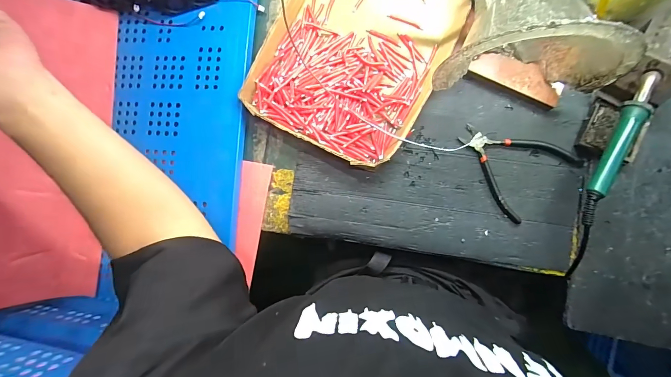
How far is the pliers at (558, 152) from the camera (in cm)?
45.6
